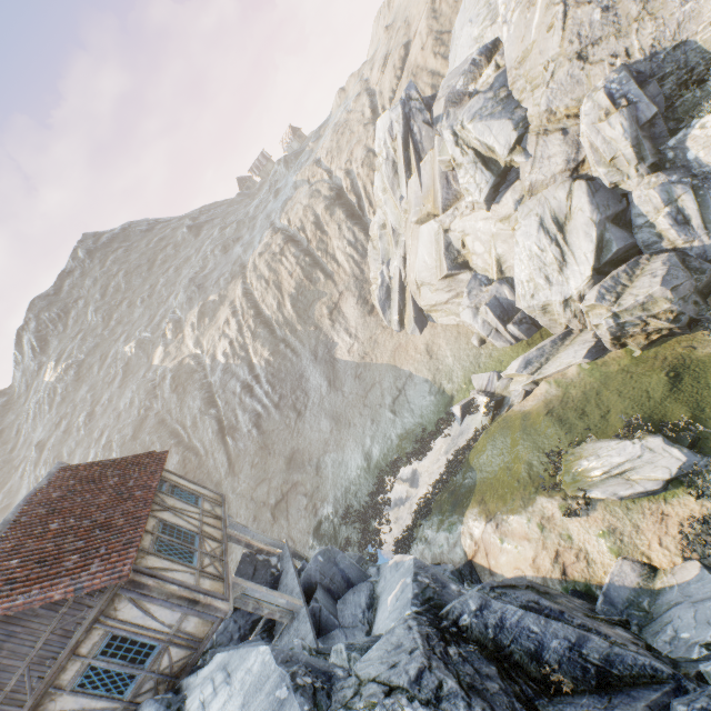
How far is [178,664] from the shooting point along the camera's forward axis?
31.4ft

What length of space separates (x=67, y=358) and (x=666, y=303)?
9740 cm

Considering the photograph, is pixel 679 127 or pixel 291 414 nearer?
pixel 679 127

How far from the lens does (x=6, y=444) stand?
73.4 m

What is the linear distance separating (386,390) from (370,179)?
2255 cm

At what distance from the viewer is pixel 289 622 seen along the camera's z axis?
12.2 m

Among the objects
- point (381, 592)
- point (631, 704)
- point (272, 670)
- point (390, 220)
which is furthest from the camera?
point (390, 220)

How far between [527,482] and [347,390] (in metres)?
18.0

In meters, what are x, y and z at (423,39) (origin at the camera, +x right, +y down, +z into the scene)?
(6.73, -31.12, 35.00)

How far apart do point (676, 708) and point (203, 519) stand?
12928mm

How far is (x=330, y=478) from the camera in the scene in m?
27.0

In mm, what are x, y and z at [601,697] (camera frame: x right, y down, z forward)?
(3799, 5274, 5488)

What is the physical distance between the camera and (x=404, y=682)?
5.78m

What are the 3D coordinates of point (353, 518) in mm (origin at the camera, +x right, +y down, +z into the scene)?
(-107, 10472, 22875)

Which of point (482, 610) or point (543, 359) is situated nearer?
point (482, 610)

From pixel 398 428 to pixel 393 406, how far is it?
6.40ft

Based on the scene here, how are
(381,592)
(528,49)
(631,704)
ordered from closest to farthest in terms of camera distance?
(631,704) < (381,592) < (528,49)

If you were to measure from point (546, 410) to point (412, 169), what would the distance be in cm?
1937

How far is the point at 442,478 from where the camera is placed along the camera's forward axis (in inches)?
765

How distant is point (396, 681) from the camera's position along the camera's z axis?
5.92 meters

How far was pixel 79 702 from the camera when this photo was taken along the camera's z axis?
8.80 metres

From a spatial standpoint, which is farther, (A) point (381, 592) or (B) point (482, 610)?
(A) point (381, 592)

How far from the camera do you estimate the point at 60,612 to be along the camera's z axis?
820 centimetres
